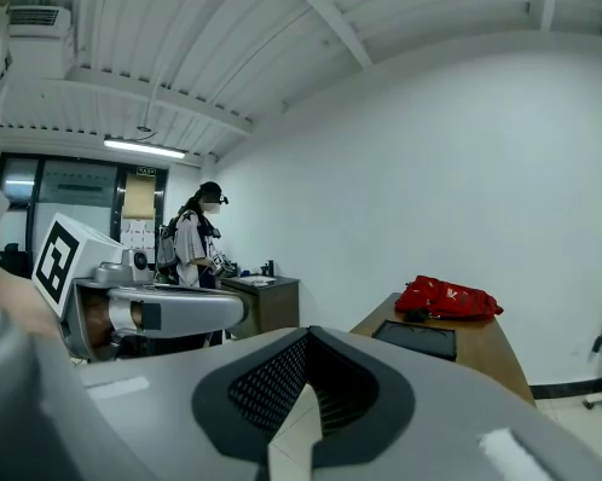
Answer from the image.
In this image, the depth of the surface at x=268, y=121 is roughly 213 cm.
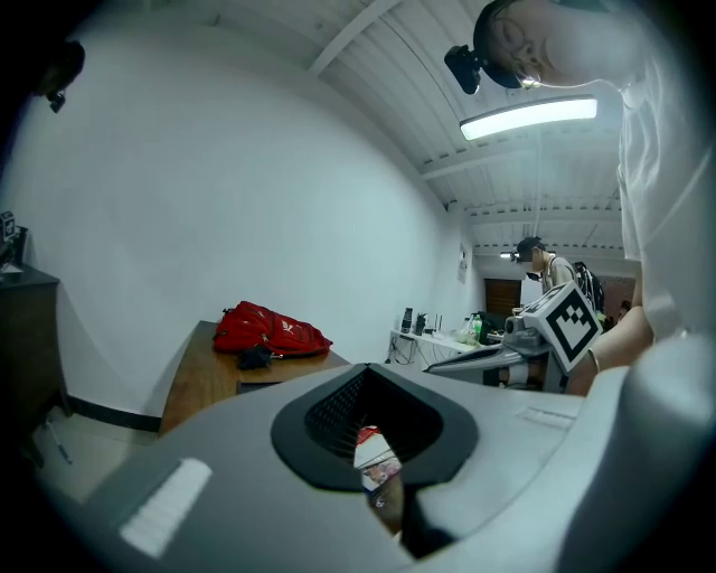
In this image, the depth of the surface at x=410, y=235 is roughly 177 cm.
